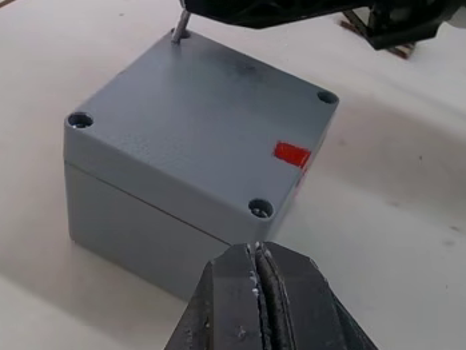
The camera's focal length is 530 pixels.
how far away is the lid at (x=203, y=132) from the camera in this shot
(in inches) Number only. 6.8
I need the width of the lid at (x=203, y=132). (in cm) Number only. 7.2
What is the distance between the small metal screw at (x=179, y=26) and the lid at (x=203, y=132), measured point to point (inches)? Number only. 2.1
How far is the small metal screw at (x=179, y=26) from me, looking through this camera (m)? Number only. 0.199
